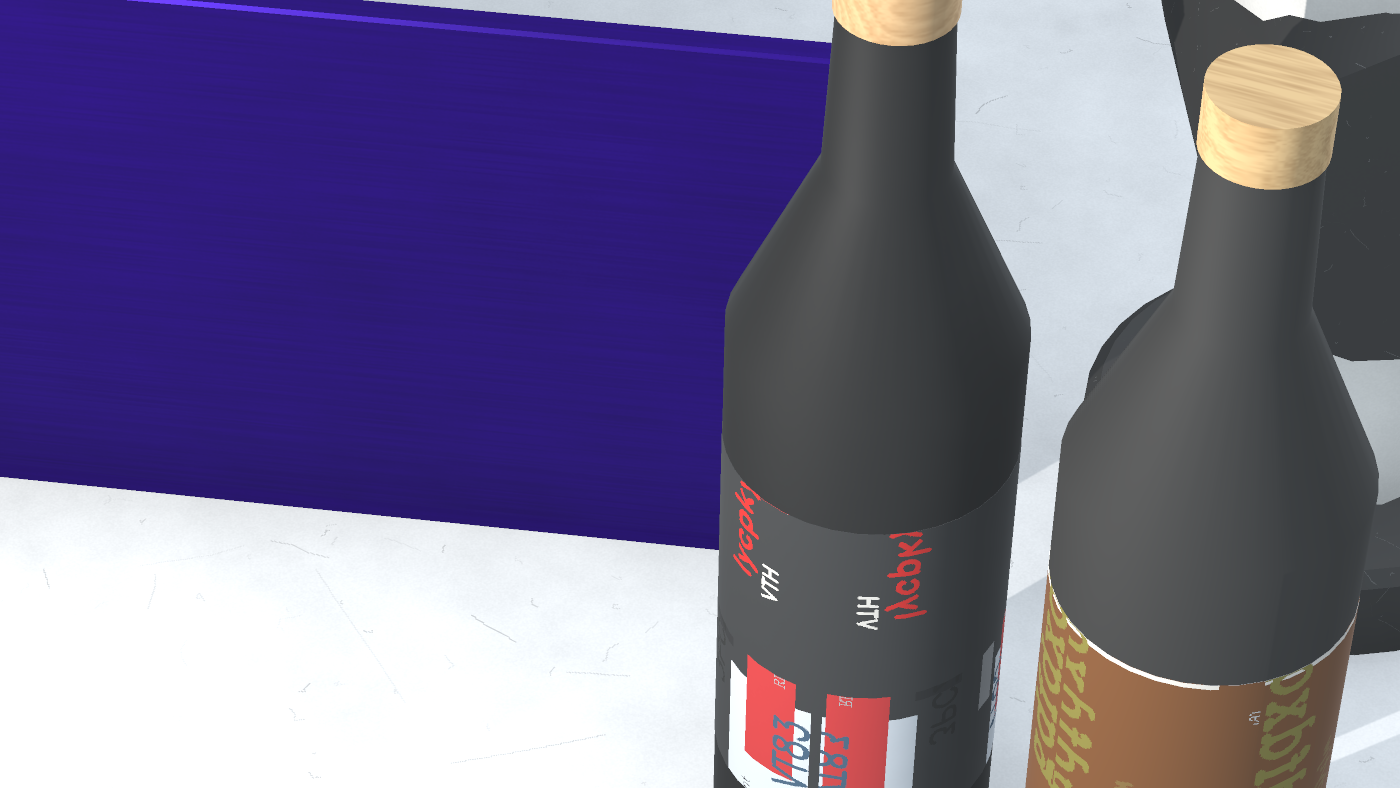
[request] Checking: how far is the spot at pixel (106, 142) from my camera right now? Tell me briefly.
[reply] Roughly 42.9in.
[request] Tell me how far it is between the laptop at (386, 254) and the bottle at (1215, 485). Tell me briefly.
[reply] I'd say 11.3in.
[request] Farther one, the laptop at (386, 254) or the bottle at (1215, 485)? Tell me briefly.
[reply] The laptop is the farther one.
[request] What's nearer the camera in this picture, the spot at pixel (870, 773) or the spot at pixel (986, 80)? Tell me briefly.
[reply] Going with the spot at pixel (870, 773).
[request] If you stretched a string from the spot at pixel (870, 773) straight to the spot at pixel (905, 696), how long would it be? Tell me briefly.
[reply] It comes to 1.1in.
[request] Could you tell me how far apart the spot at pixel (1203, 15) and the spot at pixel (106, 142) really are? Tell me briefly.
[reply] Best guess: 11.9in.
[request] How far from the camera would you say the spot at pixel (918, 779) is? Tell me briefly.
[reply] 41.4in from the camera.
